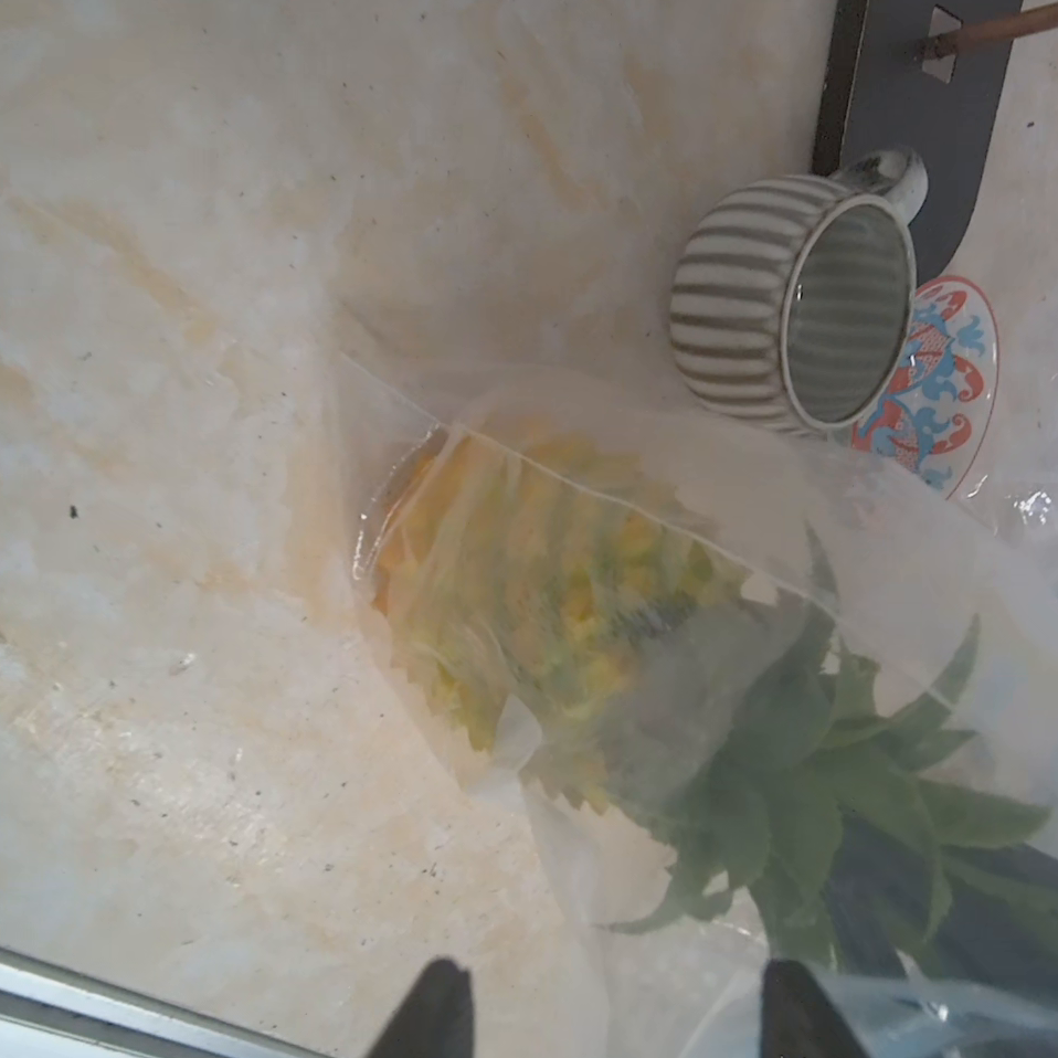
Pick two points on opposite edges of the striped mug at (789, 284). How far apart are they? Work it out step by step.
Actual size ≈ 10.5 cm
Endpoints: (676, 271), (911, 299)
Apparent size = √((911 - 676)² + (299 - 271)²) = 237 px
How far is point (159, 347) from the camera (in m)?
0.237
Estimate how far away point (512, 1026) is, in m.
0.434
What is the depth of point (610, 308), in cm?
32.7
